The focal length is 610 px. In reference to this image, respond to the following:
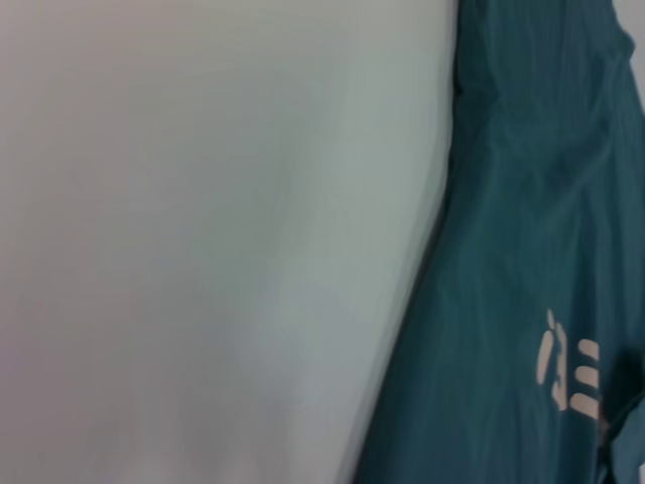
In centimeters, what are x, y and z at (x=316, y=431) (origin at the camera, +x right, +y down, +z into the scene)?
(0.0, 5.8, 19.3)

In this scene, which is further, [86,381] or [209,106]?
[209,106]

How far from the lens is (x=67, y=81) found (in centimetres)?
13.2

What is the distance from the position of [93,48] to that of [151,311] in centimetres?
6.1

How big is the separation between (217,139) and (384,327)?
0.103 meters

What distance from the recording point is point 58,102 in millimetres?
130

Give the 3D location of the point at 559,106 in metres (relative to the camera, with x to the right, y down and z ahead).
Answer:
(0.182, -0.105, 0.463)

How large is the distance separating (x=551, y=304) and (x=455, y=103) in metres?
0.166

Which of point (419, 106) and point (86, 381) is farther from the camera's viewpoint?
point (419, 106)

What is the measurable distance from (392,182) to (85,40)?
0.140 m

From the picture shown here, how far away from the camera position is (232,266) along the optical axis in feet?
0.553

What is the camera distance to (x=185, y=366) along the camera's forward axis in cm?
15.3

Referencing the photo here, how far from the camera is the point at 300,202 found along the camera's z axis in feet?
0.645

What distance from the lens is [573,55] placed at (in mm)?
514

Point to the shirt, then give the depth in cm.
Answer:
[525, 252], 34.9 cm

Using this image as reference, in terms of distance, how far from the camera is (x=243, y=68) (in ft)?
0.589

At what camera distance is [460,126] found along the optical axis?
30.3 centimetres

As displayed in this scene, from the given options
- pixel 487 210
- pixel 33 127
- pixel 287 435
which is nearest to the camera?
pixel 33 127
